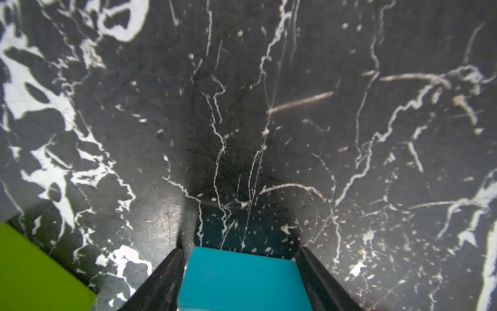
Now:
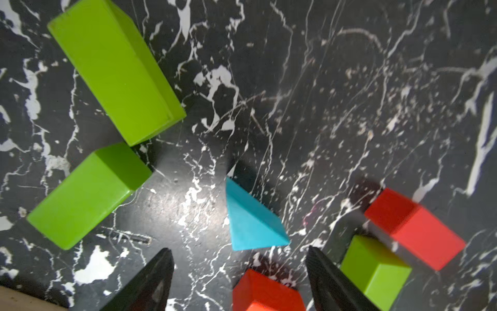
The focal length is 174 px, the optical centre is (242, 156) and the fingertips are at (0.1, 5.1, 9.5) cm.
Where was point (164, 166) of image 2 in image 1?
out of view
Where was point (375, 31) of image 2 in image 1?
[311, 183]
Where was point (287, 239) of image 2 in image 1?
out of view
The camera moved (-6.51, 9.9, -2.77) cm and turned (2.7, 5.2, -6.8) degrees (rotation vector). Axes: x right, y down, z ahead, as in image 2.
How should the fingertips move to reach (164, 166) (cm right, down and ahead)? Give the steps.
Match in image 1: out of view, so can't triangulate
Depth by eye ≈ 13.1 cm
Right of the camera = (x − centre x) × depth / focal length = (164 − 242) × 13.1 / 174 = -5.9 cm
Down from the camera = (y − centre y) × depth / focal length = (166 − 156) × 13.1 / 174 = 0.8 cm
From the fingertips = (right, down, depth) − fingertips = (-5.9, 0.8, 13.1) − (0.1, 5.1, 9.5) = (-6.0, -4.3, 3.6) cm
If I closed now, would that point be between the fingertips? no
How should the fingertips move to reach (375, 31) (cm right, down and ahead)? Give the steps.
Match in image 1: (311, 183)
Lens distortion: small
With the camera's turn undone = (311, 183) rotated by (-2.7, -5.2, 6.8) degrees = (290, 197)
Shift in y = 197 − 31 = 166 px
Pixels from centre = 197 − 156 = 41 px
Depth = (focal length × move down − pixels from centre × move ahead) / shift = (174 × 9.9 − 41 × (-2.77)) / 166 = (1722.6 − (-113.57)) / 166 = 1836.17 / 166 = 11.1 cm
Right of the camera ≈ 8.5 cm
Down from the camera ≈ -7.5 cm
From the fingertips = (right, down, depth) − fingertips = (8.5, -7.5, 11.1) − (0.1, 5.1, 9.5) = (8.4, -12.6, 1.6) cm
If I closed now, would that point be between the fingertips? no
